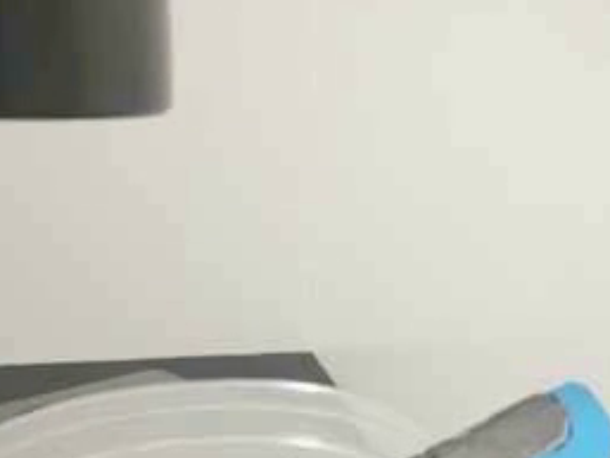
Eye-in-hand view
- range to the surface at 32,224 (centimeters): 82
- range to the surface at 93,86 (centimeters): 13
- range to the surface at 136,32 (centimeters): 13
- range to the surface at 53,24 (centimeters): 12
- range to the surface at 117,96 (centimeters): 13
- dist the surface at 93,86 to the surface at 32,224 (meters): 0.72
